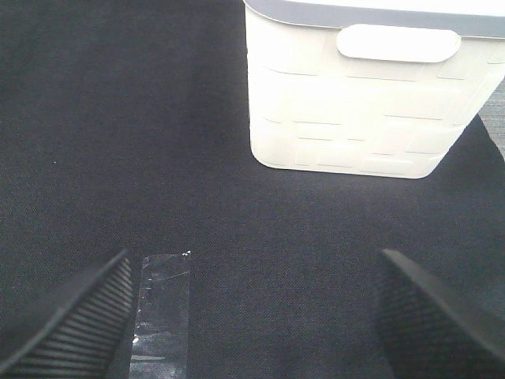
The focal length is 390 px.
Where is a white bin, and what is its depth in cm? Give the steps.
Position in the image: (359, 88)
Endpoints: (248, 89), (495, 89)
Span in the image = 495 - 248 = 247 px
Real span ≈ 21.3 cm
Distance = focal length × real span / span in the image = 390 × 21.3 / 247 = 33.6 cm
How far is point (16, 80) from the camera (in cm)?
51.7
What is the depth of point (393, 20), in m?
0.29
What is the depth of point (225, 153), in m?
0.46
